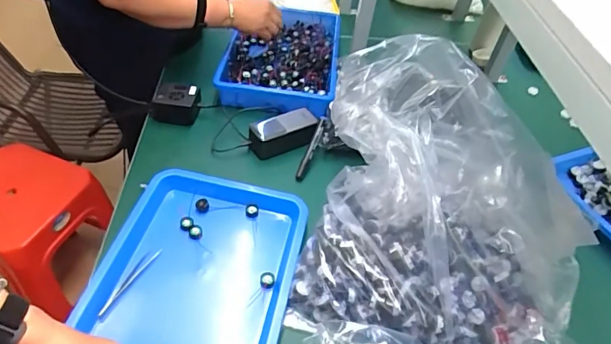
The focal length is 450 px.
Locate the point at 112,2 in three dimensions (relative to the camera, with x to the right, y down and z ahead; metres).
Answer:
(-0.362, -0.316, 0.825)

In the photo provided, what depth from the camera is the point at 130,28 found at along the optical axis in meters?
1.009

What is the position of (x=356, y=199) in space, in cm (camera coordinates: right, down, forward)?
(7.2, 4.0, 64.8)

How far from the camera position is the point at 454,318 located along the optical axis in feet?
1.842

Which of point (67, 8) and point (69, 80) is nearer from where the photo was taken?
point (67, 8)

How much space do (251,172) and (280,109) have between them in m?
0.150

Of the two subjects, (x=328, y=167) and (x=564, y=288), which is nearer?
(x=564, y=288)

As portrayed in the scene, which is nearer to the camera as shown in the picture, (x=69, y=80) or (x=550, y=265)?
(x=550, y=265)

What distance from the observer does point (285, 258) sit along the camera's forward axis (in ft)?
2.209

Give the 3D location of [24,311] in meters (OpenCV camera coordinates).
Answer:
(-0.250, 0.124, 0.381)

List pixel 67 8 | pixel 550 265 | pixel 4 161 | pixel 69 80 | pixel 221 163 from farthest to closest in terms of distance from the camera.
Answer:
pixel 69 80 → pixel 4 161 → pixel 67 8 → pixel 221 163 → pixel 550 265

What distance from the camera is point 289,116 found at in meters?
0.898

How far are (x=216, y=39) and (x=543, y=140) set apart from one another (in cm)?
83.4

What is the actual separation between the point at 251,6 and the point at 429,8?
2.333 feet

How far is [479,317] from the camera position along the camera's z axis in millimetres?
575

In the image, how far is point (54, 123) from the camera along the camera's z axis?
165.6 cm

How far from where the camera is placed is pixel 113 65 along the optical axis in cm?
123.5

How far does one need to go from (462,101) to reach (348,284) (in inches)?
10.66

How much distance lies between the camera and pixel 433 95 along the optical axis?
571mm

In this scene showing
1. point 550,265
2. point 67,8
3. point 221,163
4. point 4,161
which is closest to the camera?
point 550,265

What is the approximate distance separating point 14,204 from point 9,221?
4.7 centimetres

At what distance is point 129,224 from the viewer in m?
0.662

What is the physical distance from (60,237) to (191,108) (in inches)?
20.62
